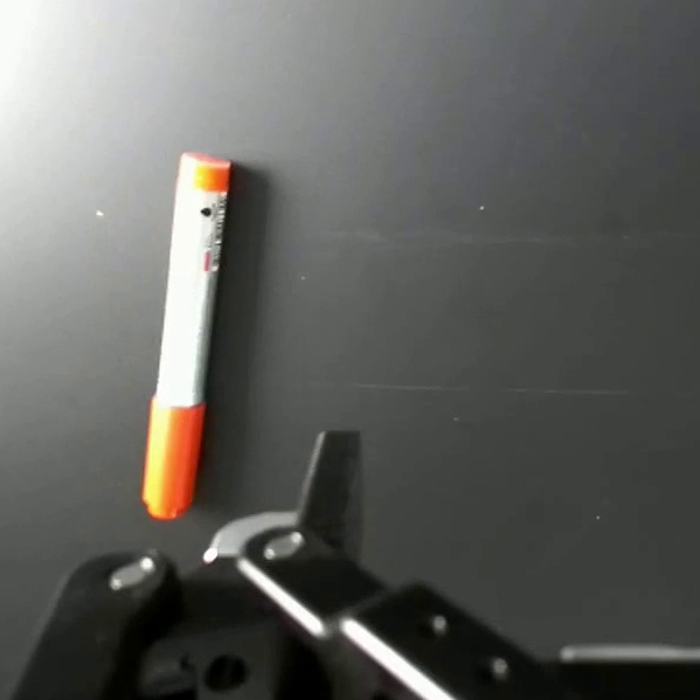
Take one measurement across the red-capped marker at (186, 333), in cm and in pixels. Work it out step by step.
Real size ≈ 14.5 cm
Opposite edges: (164, 518), (208, 155)
Size in pixels = sqrt((208 - 164)^2 + (518 - 155)^2) = 366 px
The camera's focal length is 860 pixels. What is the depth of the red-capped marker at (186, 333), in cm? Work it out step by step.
Depth = focal length * real size / size in pixels = 860 * 14.5 / 366 = 34.1 cm
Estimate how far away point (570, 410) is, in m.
0.33
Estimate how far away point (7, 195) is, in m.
0.32
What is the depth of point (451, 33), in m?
0.28
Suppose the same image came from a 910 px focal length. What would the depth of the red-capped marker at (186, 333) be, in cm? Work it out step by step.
Depth = focal length * real size / size in pixels = 910 * 14.5 / 366 = 36.1 cm
